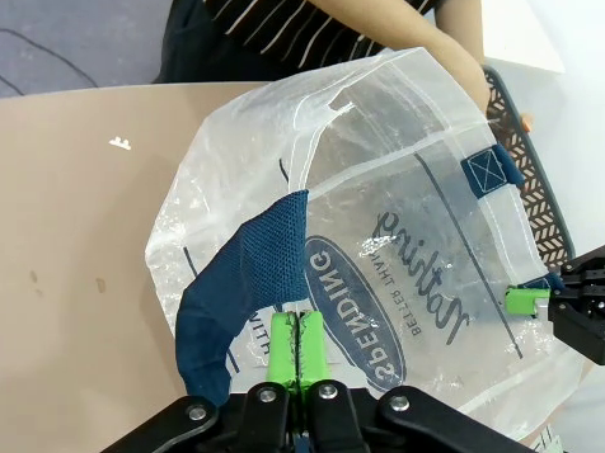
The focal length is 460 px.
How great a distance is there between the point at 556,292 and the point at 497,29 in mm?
918

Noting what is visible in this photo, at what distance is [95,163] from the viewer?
0.400 m

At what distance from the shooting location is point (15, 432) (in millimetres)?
286

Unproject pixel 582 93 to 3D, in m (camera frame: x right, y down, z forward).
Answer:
(0.830, -0.405, 1.155)

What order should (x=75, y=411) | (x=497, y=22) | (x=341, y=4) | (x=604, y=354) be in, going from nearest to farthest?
(x=604, y=354) → (x=75, y=411) → (x=341, y=4) → (x=497, y=22)

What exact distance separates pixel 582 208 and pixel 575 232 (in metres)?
0.081

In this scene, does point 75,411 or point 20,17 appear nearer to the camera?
point 75,411

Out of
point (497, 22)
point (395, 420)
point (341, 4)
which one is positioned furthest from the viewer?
point (497, 22)

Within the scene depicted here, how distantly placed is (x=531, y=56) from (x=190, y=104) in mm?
995

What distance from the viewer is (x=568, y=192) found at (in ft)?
4.046

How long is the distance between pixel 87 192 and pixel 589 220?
1325mm

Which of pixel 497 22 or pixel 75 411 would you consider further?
pixel 497 22

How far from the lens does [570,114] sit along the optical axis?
3.921ft

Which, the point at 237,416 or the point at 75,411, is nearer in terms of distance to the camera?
the point at 237,416

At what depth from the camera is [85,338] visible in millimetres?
345

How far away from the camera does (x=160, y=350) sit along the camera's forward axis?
0.375 m

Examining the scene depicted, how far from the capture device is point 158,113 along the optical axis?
451mm

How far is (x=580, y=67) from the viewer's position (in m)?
1.147

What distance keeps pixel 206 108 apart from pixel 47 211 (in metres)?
0.205

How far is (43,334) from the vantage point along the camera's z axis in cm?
32.7

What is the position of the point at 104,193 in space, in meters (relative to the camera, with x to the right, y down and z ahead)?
(-0.182, -0.031, 0.396)

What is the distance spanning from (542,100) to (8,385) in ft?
4.816

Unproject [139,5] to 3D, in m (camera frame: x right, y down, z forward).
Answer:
(-0.648, -0.862, 1.584)
